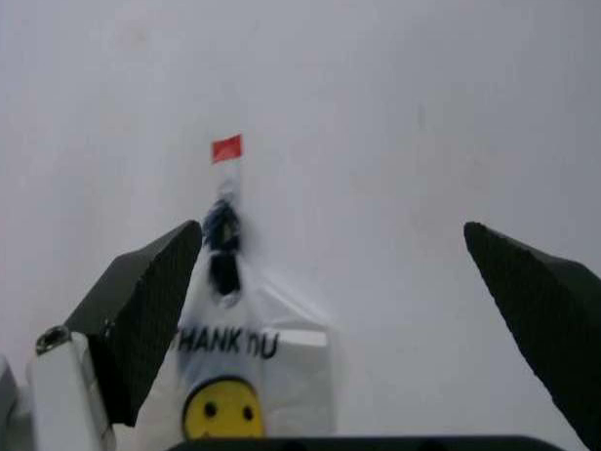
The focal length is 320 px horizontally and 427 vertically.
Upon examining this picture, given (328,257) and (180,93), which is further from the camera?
(180,93)

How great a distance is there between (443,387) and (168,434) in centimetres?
36.7

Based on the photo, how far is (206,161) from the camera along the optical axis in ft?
1.552

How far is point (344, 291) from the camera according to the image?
39.3 centimetres

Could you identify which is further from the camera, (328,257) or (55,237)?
(55,237)

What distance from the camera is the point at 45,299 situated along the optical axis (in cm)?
56.0

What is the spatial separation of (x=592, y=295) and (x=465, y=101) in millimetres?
335

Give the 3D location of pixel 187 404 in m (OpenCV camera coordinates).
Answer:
(-0.154, 0.183, 0.431)

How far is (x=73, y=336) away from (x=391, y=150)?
14.52 inches

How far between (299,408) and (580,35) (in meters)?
0.440

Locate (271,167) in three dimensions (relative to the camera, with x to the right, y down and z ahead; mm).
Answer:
(-40, -60, 439)

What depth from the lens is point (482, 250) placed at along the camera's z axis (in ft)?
0.364

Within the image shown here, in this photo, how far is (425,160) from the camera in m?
0.375

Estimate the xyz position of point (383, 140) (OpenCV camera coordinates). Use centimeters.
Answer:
(10.3, -7.9, 39.3)

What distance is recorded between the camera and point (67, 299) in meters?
0.542

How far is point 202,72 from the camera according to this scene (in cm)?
48.8

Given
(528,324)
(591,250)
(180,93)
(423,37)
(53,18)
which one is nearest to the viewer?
(528,324)

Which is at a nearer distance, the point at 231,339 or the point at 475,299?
the point at 475,299

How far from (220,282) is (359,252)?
19.4 centimetres

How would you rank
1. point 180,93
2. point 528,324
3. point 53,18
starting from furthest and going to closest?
point 53,18
point 180,93
point 528,324

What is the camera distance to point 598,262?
1.037ft

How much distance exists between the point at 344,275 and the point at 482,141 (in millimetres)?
196

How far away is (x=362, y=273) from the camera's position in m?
0.388
